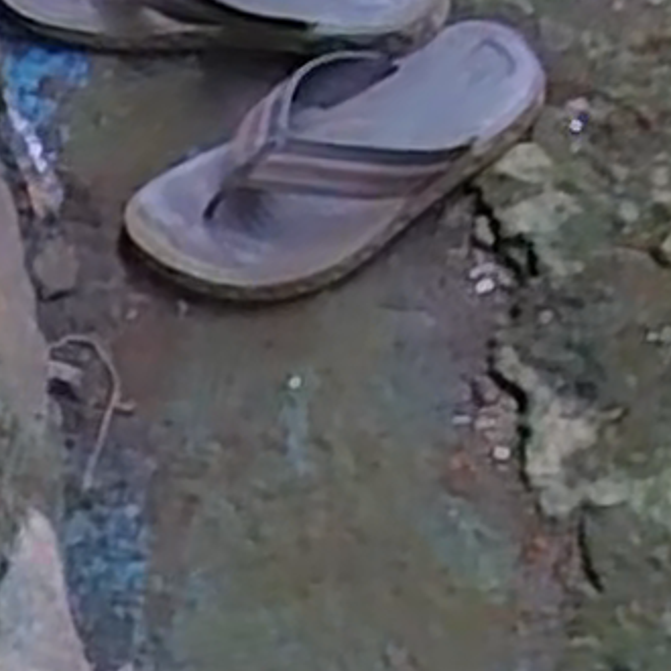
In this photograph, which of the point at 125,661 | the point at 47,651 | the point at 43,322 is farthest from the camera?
the point at 43,322

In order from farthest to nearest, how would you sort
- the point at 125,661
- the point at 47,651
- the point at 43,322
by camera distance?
the point at 43,322
the point at 125,661
the point at 47,651

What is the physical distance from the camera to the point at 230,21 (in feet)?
3.409

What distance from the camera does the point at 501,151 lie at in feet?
3.417

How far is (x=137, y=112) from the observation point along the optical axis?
1.039m

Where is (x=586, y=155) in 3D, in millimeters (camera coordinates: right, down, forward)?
(159, -115, 1046)

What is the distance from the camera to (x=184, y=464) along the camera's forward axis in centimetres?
90.4

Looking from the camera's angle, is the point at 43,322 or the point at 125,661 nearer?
the point at 125,661

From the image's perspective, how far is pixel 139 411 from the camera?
0.916 metres

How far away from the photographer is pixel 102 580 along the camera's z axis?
0.871 metres

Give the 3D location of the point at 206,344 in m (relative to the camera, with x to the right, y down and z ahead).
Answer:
(-0.076, 0.005, 0.951)

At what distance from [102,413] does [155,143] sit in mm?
198

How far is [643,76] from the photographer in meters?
1.092

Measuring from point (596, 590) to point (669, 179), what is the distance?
28.7 cm

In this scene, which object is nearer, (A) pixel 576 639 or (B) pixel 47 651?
(B) pixel 47 651

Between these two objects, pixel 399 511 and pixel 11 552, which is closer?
pixel 11 552

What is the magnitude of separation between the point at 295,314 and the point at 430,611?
0.645ft

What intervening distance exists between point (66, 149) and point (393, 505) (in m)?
0.309

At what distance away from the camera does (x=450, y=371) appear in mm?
974

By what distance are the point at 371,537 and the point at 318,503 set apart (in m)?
0.035

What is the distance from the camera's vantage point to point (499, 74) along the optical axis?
104.0 centimetres

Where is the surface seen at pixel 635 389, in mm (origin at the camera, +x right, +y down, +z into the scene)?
(173, 31, 959)

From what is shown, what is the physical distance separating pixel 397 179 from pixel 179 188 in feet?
0.432
